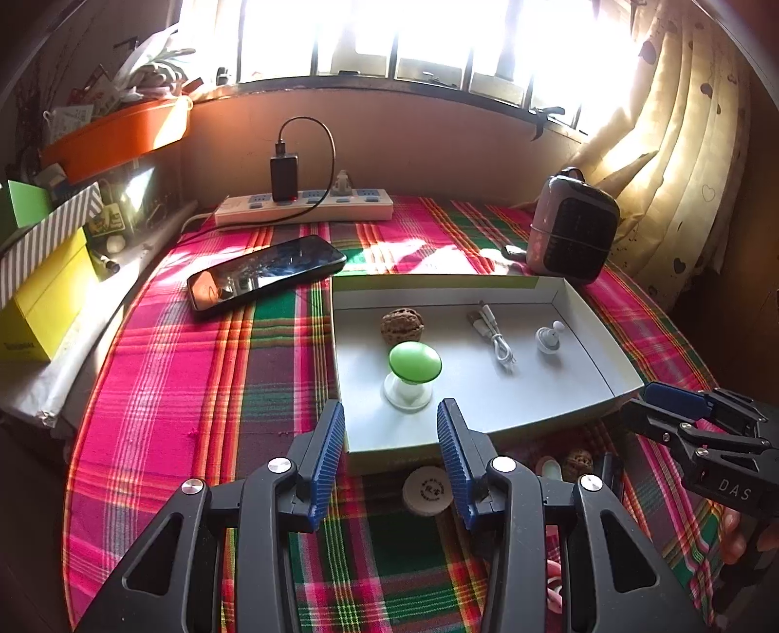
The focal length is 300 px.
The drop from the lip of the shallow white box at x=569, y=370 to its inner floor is 32 millimeters.
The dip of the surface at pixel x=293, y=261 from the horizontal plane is 0 degrees.
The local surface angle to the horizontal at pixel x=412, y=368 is 5 degrees.
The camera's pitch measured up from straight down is 49 degrees.
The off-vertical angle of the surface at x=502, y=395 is 89 degrees.
